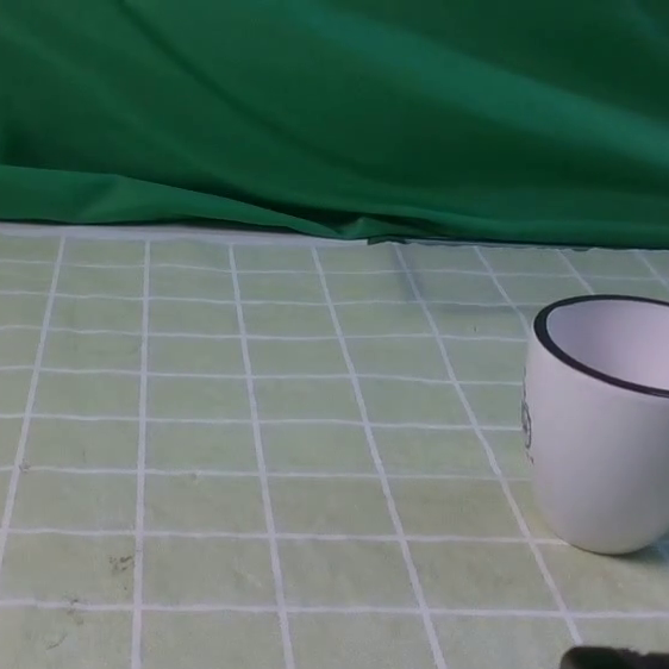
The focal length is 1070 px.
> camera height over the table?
~235 mm
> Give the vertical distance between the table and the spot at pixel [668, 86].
~91 mm
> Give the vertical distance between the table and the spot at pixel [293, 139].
~51 mm
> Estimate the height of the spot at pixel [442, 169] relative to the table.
~40 mm
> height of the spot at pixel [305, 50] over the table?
~100 mm
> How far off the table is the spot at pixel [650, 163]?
~50 mm
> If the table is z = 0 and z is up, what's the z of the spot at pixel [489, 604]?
~0 mm
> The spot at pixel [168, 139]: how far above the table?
~46 mm
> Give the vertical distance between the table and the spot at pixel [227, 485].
~0 mm
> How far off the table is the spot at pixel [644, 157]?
~53 mm
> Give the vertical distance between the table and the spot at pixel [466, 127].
~64 mm
